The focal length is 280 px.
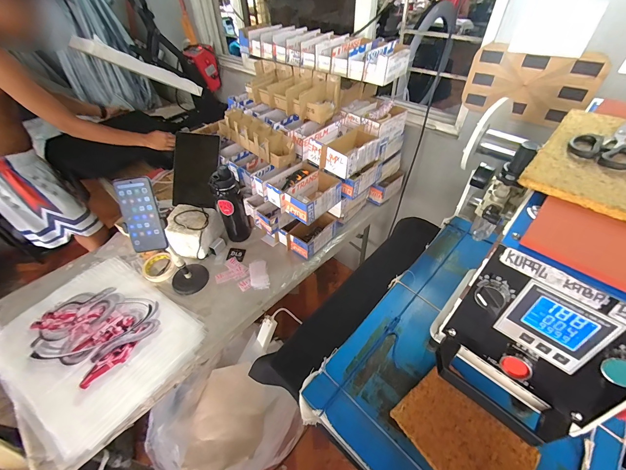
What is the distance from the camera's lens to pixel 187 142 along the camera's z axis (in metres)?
1.02

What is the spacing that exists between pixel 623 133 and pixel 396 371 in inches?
18.88

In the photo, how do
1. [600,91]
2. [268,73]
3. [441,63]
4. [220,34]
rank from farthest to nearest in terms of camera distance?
1. [220,34]
2. [441,63]
3. [268,73]
4. [600,91]

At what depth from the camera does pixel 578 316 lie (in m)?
0.26

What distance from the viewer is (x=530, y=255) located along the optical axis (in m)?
0.27

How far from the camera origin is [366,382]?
49.4cm

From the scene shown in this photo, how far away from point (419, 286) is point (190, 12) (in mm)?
1851

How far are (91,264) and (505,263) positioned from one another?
117.4cm

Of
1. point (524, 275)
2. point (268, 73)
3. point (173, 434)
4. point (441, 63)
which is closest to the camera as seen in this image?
point (524, 275)

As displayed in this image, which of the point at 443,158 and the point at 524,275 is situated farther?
the point at 443,158

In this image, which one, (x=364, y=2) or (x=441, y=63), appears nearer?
(x=364, y=2)

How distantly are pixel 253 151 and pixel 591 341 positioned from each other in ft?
2.95

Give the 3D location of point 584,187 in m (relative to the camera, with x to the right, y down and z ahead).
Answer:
(0.294, -0.051, 0.308)

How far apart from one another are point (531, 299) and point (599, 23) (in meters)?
0.74

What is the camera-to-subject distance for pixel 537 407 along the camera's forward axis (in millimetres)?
303

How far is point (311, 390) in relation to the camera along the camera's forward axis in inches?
19.30

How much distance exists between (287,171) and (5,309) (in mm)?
992

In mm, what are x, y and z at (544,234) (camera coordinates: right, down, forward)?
(225, -1, 277)

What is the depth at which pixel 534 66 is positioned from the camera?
716 millimetres

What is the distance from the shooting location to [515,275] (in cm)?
27.8

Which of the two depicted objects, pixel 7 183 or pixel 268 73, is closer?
pixel 268 73

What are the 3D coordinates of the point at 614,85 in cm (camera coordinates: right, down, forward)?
(68.3, -33.9, 64.5)

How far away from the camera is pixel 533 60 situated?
2.339 feet
